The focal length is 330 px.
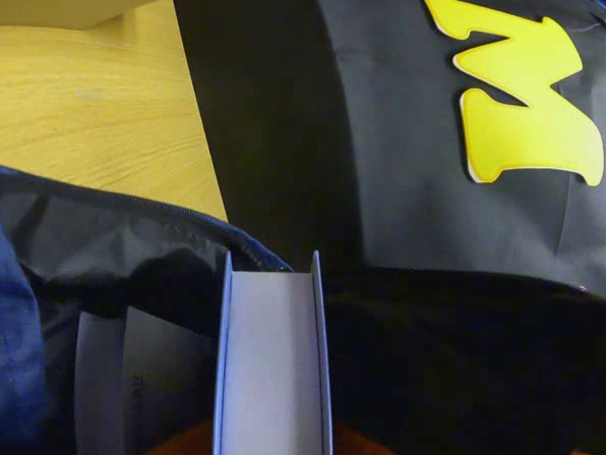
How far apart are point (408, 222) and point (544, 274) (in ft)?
0.85

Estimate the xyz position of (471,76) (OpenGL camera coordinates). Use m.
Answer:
(0.242, 0.260, -0.372)

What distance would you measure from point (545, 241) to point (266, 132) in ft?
1.44

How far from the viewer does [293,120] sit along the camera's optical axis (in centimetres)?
39.8

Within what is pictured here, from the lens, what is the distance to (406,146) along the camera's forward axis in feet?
1.26

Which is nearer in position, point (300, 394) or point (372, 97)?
point (300, 394)

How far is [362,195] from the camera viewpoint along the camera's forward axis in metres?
0.39

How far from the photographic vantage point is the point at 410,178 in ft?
1.27

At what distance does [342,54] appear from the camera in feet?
1.24

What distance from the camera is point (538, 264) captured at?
0.40 meters

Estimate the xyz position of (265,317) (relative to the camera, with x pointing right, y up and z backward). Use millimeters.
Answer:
(-14, -39, -119)

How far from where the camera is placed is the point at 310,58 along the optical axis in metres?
0.37

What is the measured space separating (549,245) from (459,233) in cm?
18.1

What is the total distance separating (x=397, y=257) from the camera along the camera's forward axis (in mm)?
388

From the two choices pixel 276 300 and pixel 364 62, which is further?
pixel 364 62

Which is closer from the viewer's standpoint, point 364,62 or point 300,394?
point 300,394

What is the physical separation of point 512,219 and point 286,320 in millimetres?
410

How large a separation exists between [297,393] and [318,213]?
32.0 cm

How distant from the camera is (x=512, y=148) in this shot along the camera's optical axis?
1.245ft

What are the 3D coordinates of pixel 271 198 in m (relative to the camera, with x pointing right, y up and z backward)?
(-0.039, 0.043, -0.416)

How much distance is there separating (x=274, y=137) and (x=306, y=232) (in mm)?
146
